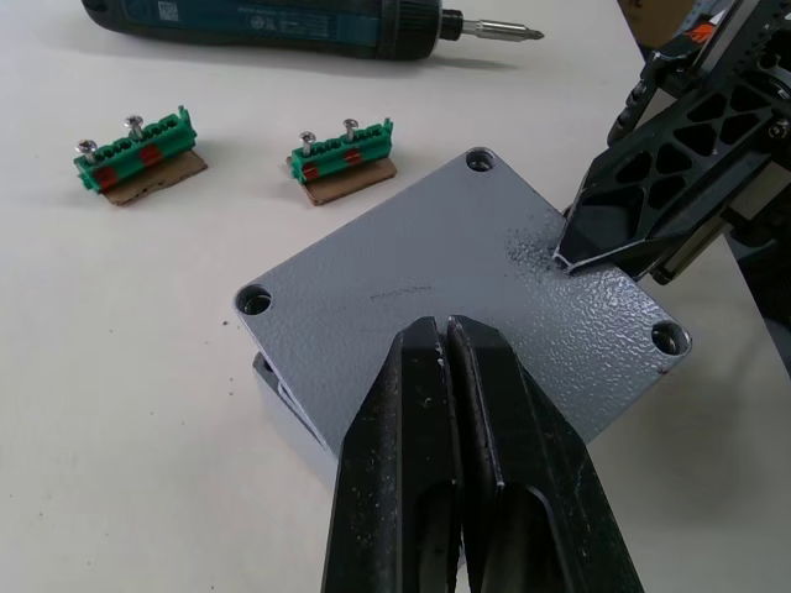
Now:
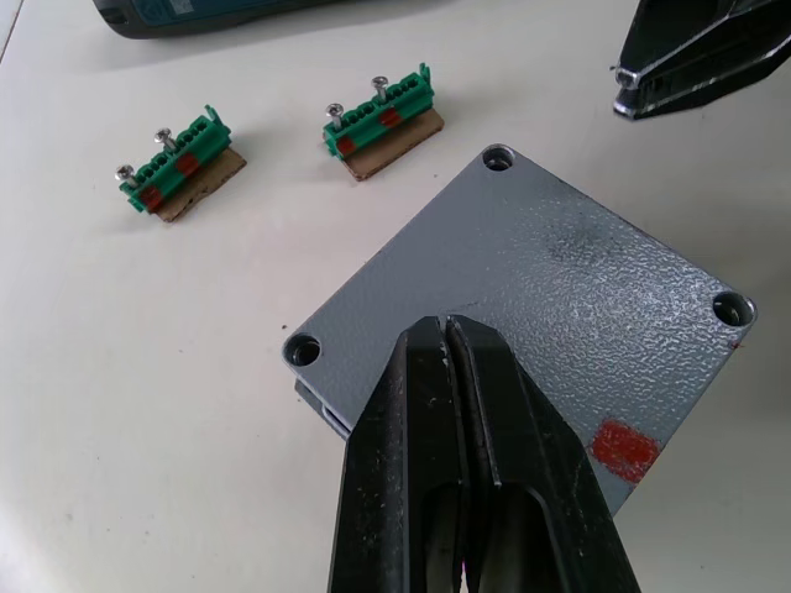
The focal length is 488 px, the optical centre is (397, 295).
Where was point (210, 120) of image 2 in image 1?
[181, 120]
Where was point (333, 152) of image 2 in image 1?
[295, 175]
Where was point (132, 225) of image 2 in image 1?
[77, 201]
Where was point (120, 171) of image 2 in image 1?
[82, 144]
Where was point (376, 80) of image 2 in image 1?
[347, 122]
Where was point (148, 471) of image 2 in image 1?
[51, 447]
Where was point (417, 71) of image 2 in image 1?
[381, 123]
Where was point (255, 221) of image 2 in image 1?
[208, 221]
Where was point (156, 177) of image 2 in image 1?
[116, 159]
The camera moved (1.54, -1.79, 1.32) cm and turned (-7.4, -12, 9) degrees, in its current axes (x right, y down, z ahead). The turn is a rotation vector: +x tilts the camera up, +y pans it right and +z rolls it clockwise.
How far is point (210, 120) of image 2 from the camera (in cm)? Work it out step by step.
Match in image 1: (181, 120)
Lens distortion: small
With the camera's turn undone = (181, 120) rotated by (7.4, 12, -9) degrees = (258, 89)
Parallax in x = 258 - 210 = 48 px
Pixels from centre = 258 - 397 = -139 px
Depth = (focal length × move right - pixels from centre × move ahead) / parallax = (488 × 1.54 - (-139) × 1.32) / 48 = (751.52 - (-183.48)) / 48 = 935 / 48 = 19.5 cm
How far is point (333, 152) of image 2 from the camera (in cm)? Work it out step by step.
Match in image 1: (295, 175)
Lens distortion: small
With the camera's turn undone = (295, 175) rotated by (7.4, 12, -9) degrees = (374, 120)
Parallax in x = 374 - 333 = 41 px
Pixels from centre = 374 - 397 = -23 px
Depth = (focal length × move right - pixels from centre × move ahead) / parallax = (488 × 1.54 - (-23) × 1.32) / 41 = (751.52 - (-30.36)) / 41 = 781.88 / 41 = 19.1 cm
